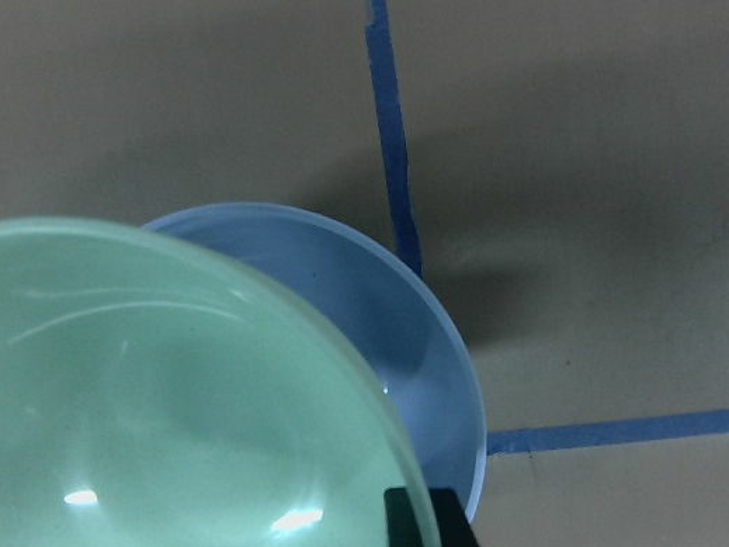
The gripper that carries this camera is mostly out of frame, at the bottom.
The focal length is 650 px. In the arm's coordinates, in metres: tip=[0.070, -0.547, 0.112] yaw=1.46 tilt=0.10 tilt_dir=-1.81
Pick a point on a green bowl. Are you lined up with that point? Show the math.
Green bowl: at (159, 440)
Where the gripper would land: (430, 435)
Error right in the image: about -0.081 m
Error up in the image: about 0.012 m
Image right, in the arm's axes = (cos(yaw), sin(yaw)) = (cos(1.46), sin(1.46)) = (0.111, 0.994)
Image up, in the arm's axes = (-sin(yaw), cos(yaw)) = (-0.994, 0.111)
Move = error right * image right + error up * image up = -0.081 * (0.111, 0.994) + 0.012 * (-0.994, 0.111) = (-0.021, -0.079) m
Target = tip + move = (0.070, -0.547) + (-0.021, -0.079) = (0.049, -0.626) m
Distance to move = sqrt((-0.021)^2 + (-0.079)^2) = 0.082 m
Lined up (within 0.02 m)? 0.082 >= 0.02, so no
